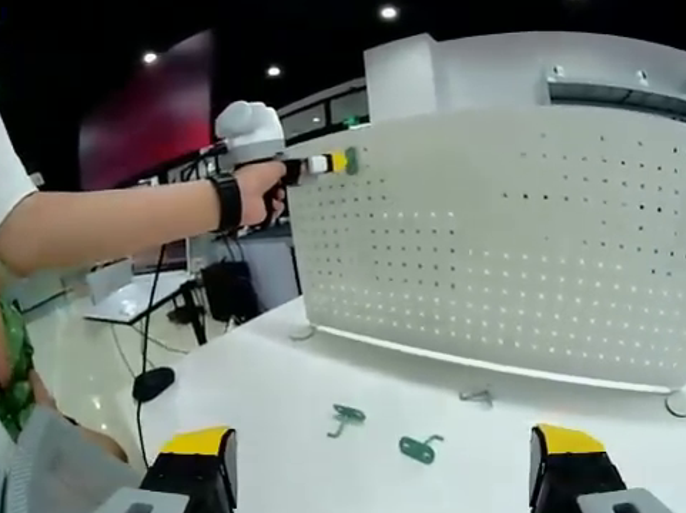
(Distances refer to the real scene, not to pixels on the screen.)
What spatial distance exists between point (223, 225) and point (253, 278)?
2509 mm

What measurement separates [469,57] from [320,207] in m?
2.808

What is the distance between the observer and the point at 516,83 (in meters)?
2.061

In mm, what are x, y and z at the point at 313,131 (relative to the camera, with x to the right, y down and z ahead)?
(-478, -1843, 4180)

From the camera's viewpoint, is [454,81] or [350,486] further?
[454,81]

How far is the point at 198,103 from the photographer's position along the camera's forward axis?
59.3 centimetres

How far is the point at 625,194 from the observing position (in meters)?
0.228

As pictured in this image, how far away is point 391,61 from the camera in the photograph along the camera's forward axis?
8.147 ft

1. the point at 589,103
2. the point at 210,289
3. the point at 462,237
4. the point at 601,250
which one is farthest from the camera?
the point at 210,289

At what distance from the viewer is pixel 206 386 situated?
1.464 feet

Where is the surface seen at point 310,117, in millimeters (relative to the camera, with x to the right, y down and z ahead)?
(-535, -2080, 4162)

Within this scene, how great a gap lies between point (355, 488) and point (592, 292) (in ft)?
1.181

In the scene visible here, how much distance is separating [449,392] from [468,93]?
2853 millimetres

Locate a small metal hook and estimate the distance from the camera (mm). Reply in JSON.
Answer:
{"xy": [475, 396], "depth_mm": 339}

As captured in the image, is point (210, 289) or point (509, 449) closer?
point (509, 449)

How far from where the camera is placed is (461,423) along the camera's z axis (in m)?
0.297

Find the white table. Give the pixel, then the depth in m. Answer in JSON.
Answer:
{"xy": [350, 510], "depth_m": 0.208}

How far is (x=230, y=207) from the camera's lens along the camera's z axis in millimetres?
276

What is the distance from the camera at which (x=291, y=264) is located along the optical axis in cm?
239.2
